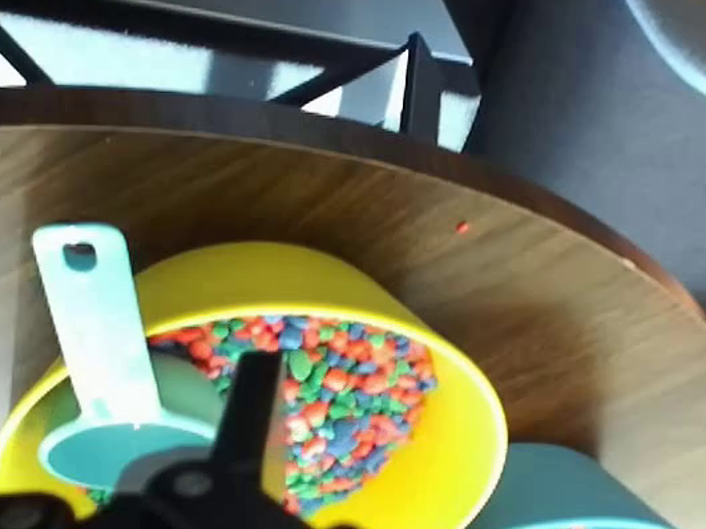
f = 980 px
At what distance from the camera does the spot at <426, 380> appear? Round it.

36 cm.

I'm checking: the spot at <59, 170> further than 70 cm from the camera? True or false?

False.

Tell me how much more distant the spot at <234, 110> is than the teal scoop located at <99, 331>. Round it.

6 cm.

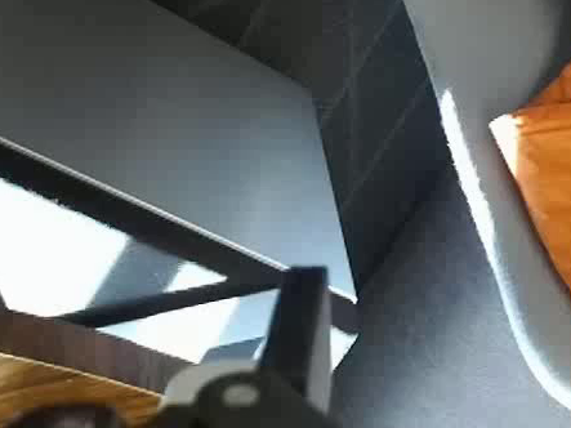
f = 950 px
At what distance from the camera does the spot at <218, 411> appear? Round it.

12 cm.

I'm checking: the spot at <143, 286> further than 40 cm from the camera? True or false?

True.

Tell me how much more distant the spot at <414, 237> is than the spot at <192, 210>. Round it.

57 cm.

